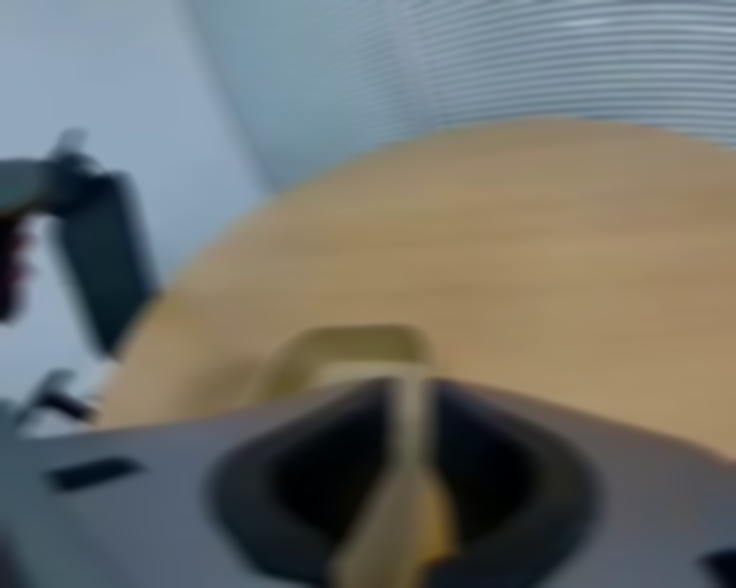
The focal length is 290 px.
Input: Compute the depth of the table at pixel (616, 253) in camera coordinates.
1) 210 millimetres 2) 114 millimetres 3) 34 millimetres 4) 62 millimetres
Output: 1
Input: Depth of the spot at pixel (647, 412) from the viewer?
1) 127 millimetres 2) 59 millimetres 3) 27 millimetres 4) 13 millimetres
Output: 1
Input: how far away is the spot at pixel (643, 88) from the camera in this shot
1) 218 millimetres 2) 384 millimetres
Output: 2
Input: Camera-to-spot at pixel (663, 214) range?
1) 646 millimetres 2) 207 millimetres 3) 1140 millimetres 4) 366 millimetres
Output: 2
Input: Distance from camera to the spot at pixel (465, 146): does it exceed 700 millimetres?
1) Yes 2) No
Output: 2
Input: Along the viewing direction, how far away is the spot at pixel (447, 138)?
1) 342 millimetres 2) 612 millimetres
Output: 2
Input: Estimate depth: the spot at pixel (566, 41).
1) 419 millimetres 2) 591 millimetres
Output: 1
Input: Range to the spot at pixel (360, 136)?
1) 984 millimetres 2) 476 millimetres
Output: 1
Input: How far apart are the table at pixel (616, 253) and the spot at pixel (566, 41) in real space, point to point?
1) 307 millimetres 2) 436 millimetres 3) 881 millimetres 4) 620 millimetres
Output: 4
